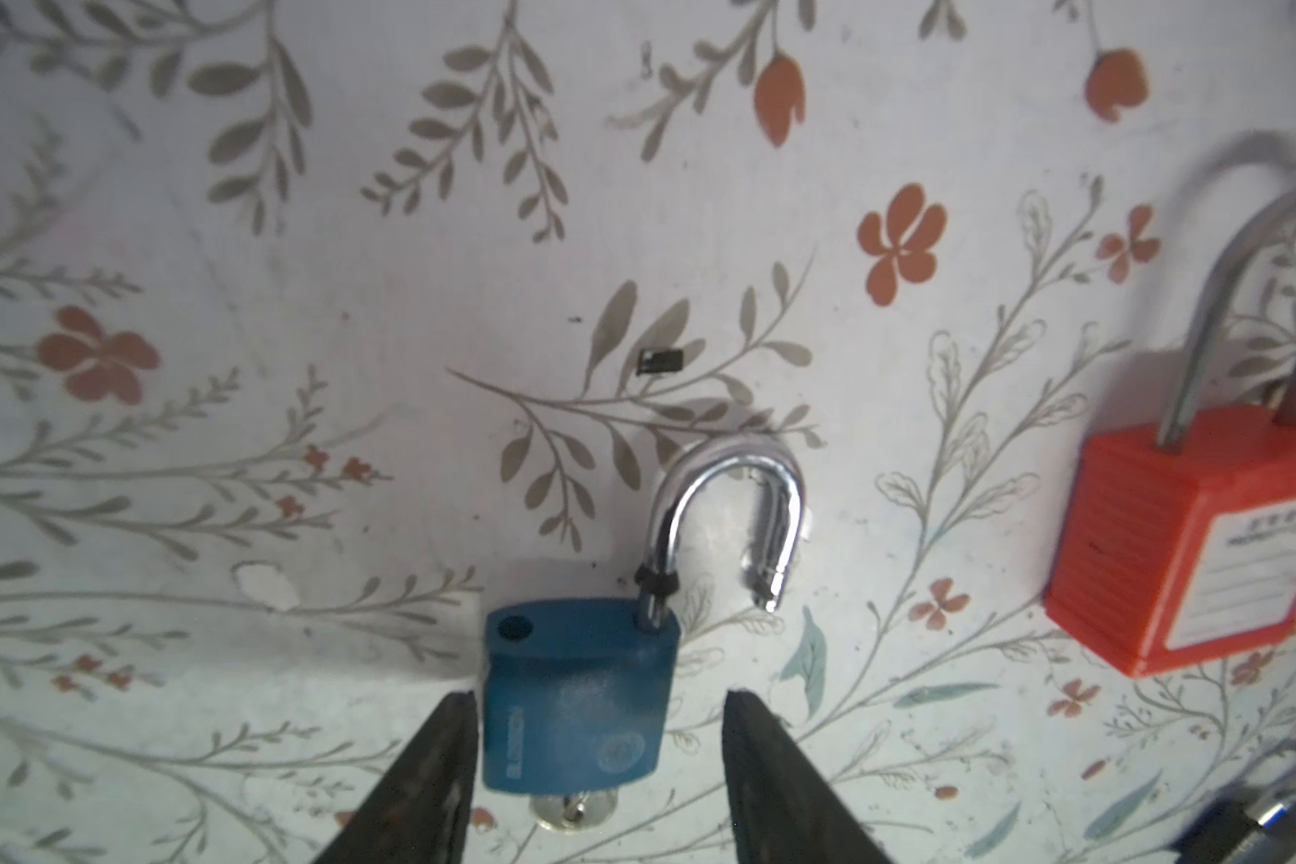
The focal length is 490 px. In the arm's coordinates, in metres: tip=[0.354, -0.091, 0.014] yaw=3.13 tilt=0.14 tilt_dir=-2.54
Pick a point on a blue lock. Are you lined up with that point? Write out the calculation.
Blue lock: at (580, 654)
Where the gripper would land: (595, 721)
Error right in the image ≈ -0.002 m
Error up in the image ≈ 0.014 m
Image right, in the arm's axes = (cos(yaw), sin(yaw)) = (cos(3.13), sin(3.13)) = (-1.000, 0.012)
Image up, in the arm's axes = (-sin(yaw), cos(yaw)) = (-0.012, -1.000)
Move = error right · image right + error up · image up = -0.002 · (-1.000, 0.012) + 0.014 · (-0.012, -1.000) = (0.002, -0.014) m
Target = tip + move = (0.354, -0.091) + (0.002, -0.014) = (0.356, -0.105) m
Length of the move = √(0.002² + (-0.014)²) = 0.014 m
Lined up (within 0.02 m)? 0.014 < 0.02, so yes
